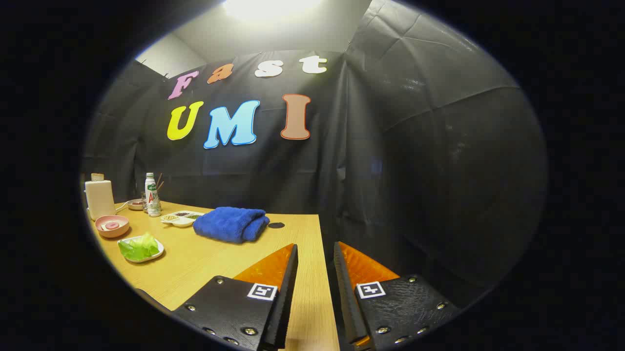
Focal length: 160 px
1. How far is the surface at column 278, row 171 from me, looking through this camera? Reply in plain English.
Relative to the camera, the surface at column 278, row 171 sits at a depth of 633 millimetres.
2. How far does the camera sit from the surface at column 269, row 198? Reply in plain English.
Along the camera's viewing axis, the surface at column 269, row 198 is 637 millimetres out.
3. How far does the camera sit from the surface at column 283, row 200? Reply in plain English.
The surface at column 283, row 200 appears at a camera distance of 638 millimetres.
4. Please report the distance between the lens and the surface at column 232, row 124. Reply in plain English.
Along the camera's viewing axis, the surface at column 232, row 124 is 615 millimetres out.
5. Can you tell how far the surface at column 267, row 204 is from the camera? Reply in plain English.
The z-distance from the camera to the surface at column 267, row 204 is 637 millimetres.
